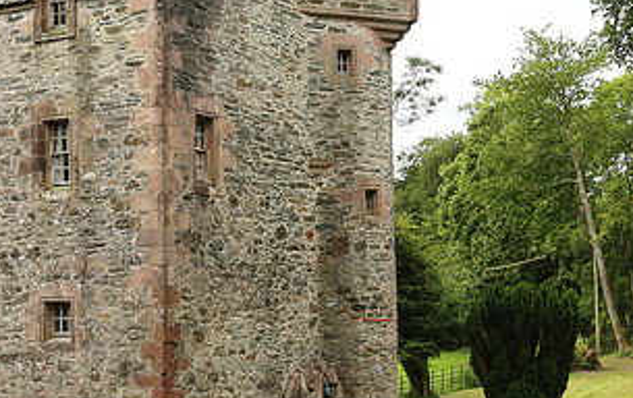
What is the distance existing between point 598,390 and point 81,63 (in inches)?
871

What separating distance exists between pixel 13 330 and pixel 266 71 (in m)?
7.19

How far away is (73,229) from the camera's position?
18121mm

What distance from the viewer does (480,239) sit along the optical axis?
53.2 m

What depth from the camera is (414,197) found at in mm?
64582

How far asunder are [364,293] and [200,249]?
471cm

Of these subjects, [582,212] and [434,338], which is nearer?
[434,338]

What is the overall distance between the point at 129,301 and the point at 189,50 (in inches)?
189

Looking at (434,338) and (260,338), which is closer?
(260,338)

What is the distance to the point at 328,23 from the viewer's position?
2132 centimetres

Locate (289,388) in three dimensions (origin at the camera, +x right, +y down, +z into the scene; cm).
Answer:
(-55, 393, 2005)

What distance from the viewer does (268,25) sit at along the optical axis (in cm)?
2007

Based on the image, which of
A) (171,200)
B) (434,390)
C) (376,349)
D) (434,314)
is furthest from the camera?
(434,390)

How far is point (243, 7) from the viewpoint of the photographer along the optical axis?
763 inches

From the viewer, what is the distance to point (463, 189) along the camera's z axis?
48.5 metres

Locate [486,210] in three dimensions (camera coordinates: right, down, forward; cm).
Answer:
(887, 58, 4953)

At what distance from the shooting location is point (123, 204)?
1765cm

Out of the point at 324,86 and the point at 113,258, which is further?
the point at 324,86

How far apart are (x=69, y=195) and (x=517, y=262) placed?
34.9 metres

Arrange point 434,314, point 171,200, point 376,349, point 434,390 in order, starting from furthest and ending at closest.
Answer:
point 434,390 → point 434,314 → point 376,349 → point 171,200

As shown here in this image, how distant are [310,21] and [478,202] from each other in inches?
1148

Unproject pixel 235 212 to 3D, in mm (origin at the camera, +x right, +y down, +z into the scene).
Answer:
(-1598, 259, 18952)

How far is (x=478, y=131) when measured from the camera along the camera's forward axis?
52102 mm
